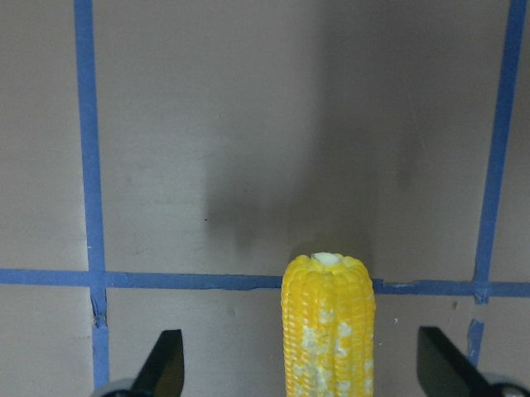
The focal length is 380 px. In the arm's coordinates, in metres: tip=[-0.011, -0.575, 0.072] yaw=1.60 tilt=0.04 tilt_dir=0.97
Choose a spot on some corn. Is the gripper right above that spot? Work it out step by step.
Corn: at (328, 305)
Where the gripper would land: (289, 299)
Error right in the image ≈ 0.018 m
Error up in the image ≈ 0.000 m
Image right, in the arm's axes = (cos(yaw), sin(yaw)) = (cos(1.60), sin(1.60)) = (-0.029, 1.000)
Image up, in the arm's axes = (-sin(yaw), cos(yaw)) = (-1.000, -0.029)
Move = error right × image right + error up × image up = 0.018 × (-0.029, 1.000) + 0.000 × (-1.000, -0.029) = (-0.001, 0.018) m
Goal = tip + move = (-0.011, -0.575) + (-0.001, 0.018) = (-0.012, -0.557) m
Distance to move = √((-0.001)² + 0.018²) = 0.018 m
Lined up (within 0.02 m)? 0.018 < 0.02, so yes
